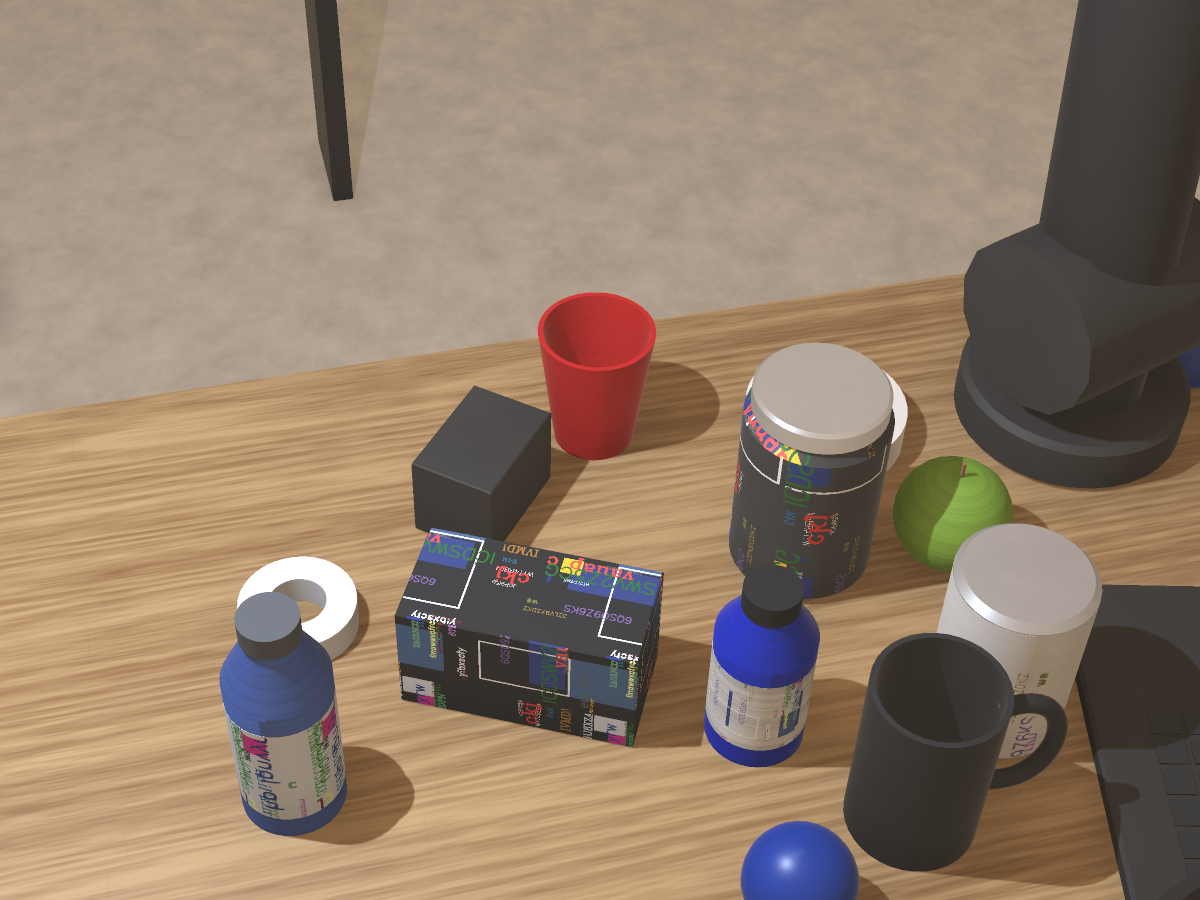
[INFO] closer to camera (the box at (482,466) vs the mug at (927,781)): The mug.
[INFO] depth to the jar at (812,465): 96.8 cm.
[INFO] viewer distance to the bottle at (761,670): 91.2 cm.
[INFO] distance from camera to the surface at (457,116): 299.9 cm.
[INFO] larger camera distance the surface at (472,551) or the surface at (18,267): The surface at (18,267).
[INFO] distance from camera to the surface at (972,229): 282.6 cm.
